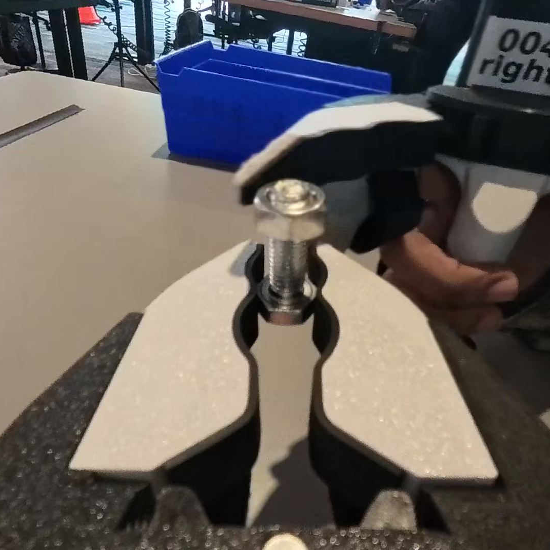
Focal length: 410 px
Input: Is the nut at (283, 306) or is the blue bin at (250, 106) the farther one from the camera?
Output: blue bin
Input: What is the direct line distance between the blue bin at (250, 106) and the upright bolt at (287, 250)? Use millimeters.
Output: 410
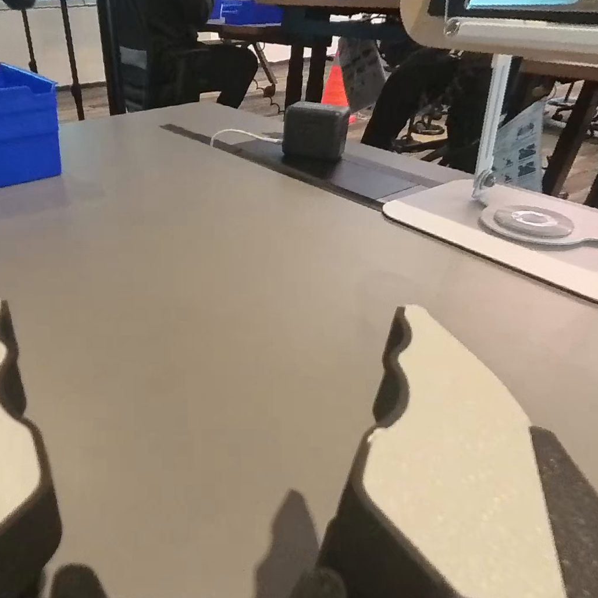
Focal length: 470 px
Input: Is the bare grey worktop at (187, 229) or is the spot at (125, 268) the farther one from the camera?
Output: bare grey worktop at (187, 229)
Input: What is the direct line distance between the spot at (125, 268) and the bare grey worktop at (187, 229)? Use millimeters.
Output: 90
